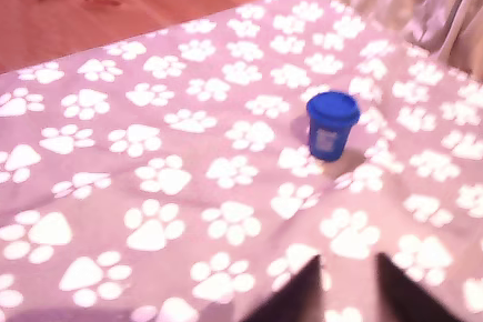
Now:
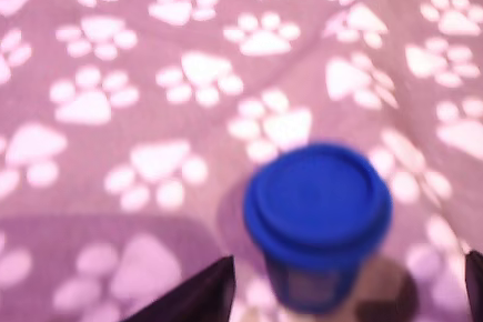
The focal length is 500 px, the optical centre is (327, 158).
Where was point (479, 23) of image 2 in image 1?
[436, 80]
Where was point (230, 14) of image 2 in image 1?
[309, 53]
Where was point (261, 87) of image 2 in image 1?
[319, 83]
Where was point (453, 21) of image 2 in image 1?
[423, 76]
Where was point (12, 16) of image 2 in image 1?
[206, 33]
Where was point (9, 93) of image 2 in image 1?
[205, 65]
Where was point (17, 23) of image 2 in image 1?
[208, 37]
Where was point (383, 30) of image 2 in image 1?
[384, 72]
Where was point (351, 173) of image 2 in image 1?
[347, 102]
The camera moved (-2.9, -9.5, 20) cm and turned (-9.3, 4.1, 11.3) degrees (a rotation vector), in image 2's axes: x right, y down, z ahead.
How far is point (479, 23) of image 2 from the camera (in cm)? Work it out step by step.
In image 1: (436, 80)
Lens distortion: small
Without the rotation = (436, 80) rotated by (9.3, -4.1, -11.3) degrees = (377, -21)
Parallax in x = 377 − 479 = -102 px
Pixels from centre = 377 − 327 = 50 px
Depth = (focal length × move right − pixels from centre × move ahead) ÷ parallax = (500 × (-2.9) − 50 × 20) ÷ (-102) = (-1450 − 1000) ÷ (-102) = -2450 ÷ (-102) = 24.0 cm
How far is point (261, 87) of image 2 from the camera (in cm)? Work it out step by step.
In image 1: (319, 83)
Lens distortion: small
Without the rotation = (319, 83) rotated by (9.3, -4.1, -11.3) degrees = (259, 4)
Parallax in y = 4 − 87 = -83 px
Pixels from centre = 4 − 158 = -154 px
Depth = (focal length × move down − pixels from centre × move ahead) ÷ parallax = (500 × (-9.5) − (-154) × 20) ÷ (-83) = (-4750 − (-3080)) ÷ (-83) = -1670 ÷ (-83) = 20.1 cm
